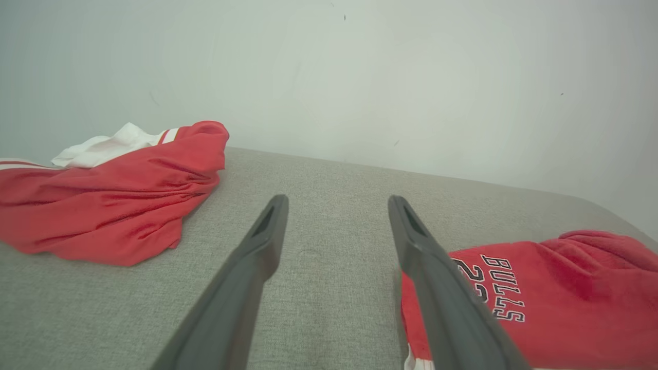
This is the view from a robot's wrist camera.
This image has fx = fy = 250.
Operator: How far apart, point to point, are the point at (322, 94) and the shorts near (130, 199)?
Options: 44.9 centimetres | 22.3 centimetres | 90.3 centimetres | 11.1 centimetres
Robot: 44.9 centimetres
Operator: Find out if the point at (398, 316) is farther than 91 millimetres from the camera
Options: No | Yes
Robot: Yes
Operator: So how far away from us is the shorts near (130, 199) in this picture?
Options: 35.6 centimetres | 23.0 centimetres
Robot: 23.0 centimetres
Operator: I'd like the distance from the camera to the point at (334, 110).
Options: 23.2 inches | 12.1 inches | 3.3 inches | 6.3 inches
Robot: 23.2 inches
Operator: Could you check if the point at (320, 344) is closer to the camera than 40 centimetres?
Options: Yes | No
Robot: Yes
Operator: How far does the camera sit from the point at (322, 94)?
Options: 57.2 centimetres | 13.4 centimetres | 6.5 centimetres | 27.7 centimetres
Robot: 57.2 centimetres
